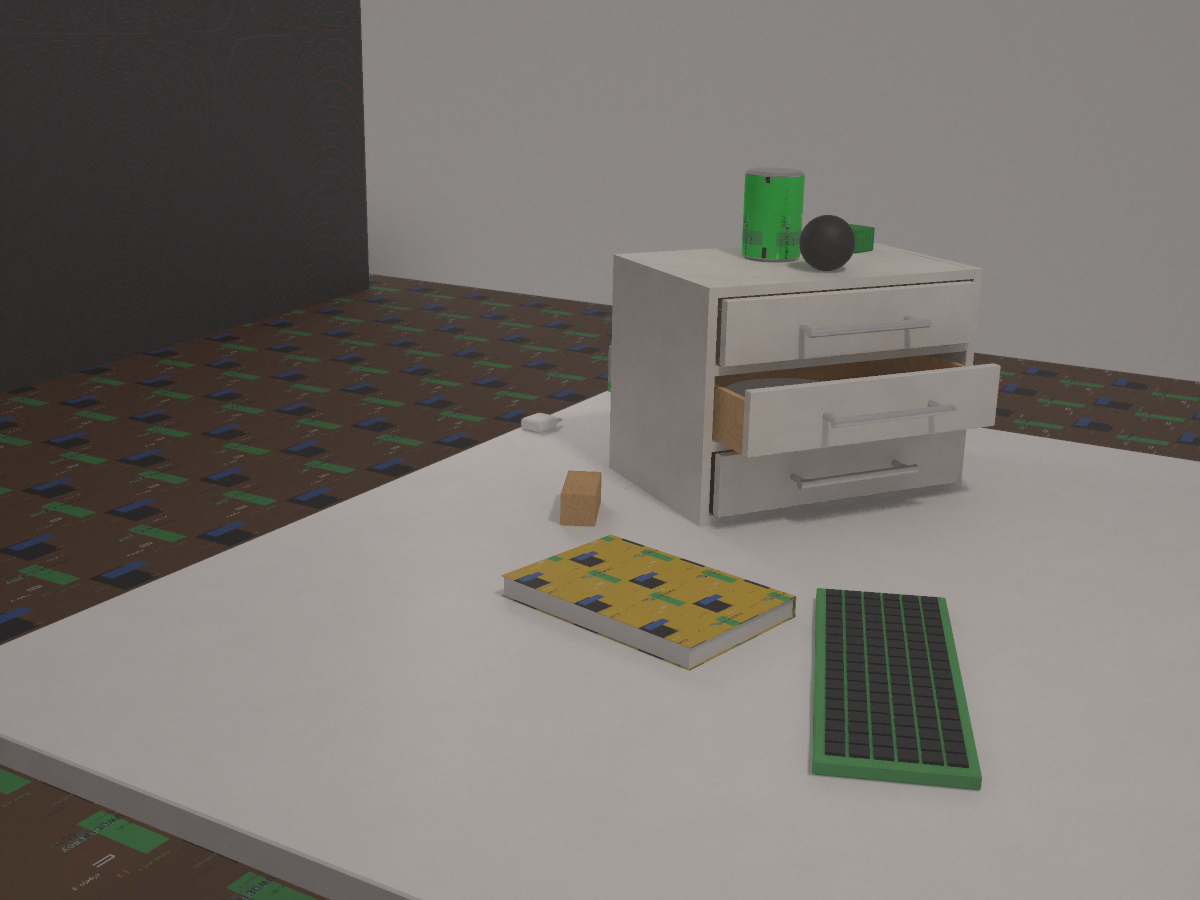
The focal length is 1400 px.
How far is the plug @ (x=539, y=422) from the book @ (x=650, y=600)? [feet] Just the number. -> 2.2
the depth at the can @ (x=772, y=214)? [feet] Just the number. -> 5.6
Depth ordering question: the book @ (x=650, y=600) in front of the ball @ (x=827, y=242) relative to the camera? Reply YES or NO. -> YES
In this picture, how far from the camera is point (x=711, y=437)? [feet] Just the number. -> 5.3
What's farther from the viewpoint: the plug @ (x=539, y=422) or point (x=948, y=687)? -> plug @ (x=539, y=422)
What is the distance between the can @ (x=772, y=214) and point (x=711, y=437), measured point to point? [feet] Just the number. -> 1.0
depth from camera for point (x=222, y=106)
[feet] Just the number. -> 19.8
